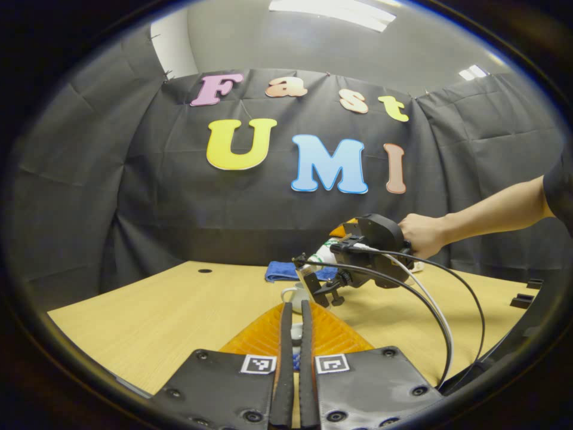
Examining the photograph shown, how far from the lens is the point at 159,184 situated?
2.624 ft

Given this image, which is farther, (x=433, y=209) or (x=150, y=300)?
(x=433, y=209)

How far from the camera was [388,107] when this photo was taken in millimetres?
1045

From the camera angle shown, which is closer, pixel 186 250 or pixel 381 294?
pixel 381 294

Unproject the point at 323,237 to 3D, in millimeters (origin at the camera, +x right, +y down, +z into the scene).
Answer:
(176, 120, 880)

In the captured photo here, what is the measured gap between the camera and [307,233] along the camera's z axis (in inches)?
34.55

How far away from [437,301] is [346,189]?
2.314 ft

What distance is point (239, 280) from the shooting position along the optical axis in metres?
0.63

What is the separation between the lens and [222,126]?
906 millimetres

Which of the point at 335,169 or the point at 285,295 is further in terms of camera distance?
the point at 335,169

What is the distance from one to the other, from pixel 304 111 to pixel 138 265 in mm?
1352

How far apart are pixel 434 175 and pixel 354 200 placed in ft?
2.18

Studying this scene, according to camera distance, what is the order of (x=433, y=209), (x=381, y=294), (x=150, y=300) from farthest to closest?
(x=433, y=209), (x=381, y=294), (x=150, y=300)

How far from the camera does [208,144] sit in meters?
0.88

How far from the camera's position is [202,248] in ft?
2.81

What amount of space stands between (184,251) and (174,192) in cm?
33.7

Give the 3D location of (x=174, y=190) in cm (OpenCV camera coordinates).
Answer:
(-55.2, -14.2, 81.8)

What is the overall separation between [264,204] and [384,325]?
727mm

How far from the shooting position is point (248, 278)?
26.54 inches

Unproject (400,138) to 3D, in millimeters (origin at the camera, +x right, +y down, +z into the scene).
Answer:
(742, -578, 1000)

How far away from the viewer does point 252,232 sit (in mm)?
863

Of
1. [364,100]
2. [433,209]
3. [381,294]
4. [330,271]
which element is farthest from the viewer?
[364,100]

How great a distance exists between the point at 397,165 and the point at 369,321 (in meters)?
0.99
